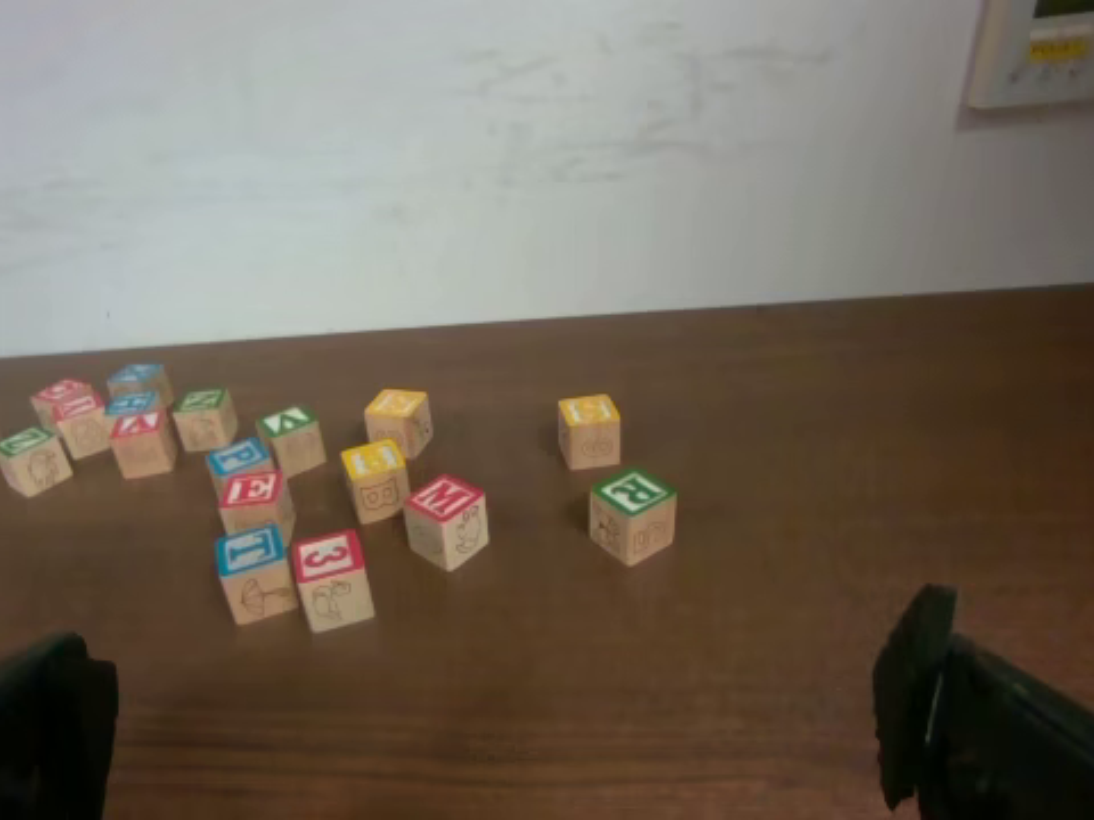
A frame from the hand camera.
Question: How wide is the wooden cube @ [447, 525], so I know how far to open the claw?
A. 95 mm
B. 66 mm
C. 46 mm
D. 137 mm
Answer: C

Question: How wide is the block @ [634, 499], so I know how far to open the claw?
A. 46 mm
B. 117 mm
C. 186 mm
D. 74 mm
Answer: A

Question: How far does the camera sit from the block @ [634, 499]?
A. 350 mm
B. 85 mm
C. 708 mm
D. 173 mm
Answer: A

